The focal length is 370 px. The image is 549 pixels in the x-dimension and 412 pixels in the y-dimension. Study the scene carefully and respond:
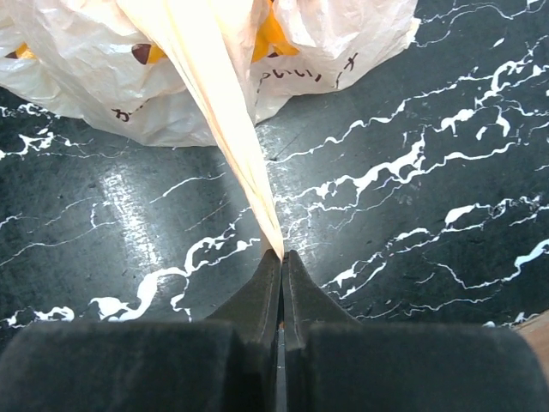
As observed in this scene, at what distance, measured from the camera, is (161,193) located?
9.93 inches

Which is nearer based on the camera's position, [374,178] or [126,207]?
[126,207]

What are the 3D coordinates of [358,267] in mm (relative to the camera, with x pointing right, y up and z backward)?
(62, -46, -274)

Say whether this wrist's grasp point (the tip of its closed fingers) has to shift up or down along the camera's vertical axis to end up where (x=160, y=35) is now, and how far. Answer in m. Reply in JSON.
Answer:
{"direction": "up", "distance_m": 0.073}

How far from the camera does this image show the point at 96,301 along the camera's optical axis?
252mm

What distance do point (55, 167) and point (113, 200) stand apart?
41mm

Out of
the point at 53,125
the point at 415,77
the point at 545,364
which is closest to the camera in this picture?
the point at 53,125

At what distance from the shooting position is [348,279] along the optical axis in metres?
0.27

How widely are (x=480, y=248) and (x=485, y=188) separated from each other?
0.05m

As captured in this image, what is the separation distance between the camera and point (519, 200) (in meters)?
0.29

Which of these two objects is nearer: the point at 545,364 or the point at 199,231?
the point at 199,231

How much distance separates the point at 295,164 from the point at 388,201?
0.07 meters

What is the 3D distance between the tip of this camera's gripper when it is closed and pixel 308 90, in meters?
0.13

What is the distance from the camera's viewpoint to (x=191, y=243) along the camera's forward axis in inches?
10.12

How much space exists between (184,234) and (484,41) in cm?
26.4

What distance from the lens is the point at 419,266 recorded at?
0.922 ft

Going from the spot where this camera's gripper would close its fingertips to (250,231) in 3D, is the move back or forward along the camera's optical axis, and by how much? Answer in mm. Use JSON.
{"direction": "forward", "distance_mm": 113}

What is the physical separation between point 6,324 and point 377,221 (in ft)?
0.86

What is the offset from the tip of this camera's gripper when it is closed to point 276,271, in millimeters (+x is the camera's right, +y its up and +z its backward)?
(-3, 0, 30)

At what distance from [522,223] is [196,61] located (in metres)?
0.29

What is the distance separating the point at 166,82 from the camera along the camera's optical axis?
14.9cm

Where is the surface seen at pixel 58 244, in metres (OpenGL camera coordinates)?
(-0.141, -0.025, -0.246)

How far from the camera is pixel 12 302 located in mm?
245

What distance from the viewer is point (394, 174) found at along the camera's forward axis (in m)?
0.27

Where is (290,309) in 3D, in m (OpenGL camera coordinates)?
(0.004, -0.025, -0.088)

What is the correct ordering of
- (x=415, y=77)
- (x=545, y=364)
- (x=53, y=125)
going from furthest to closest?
(x=545, y=364) > (x=415, y=77) > (x=53, y=125)
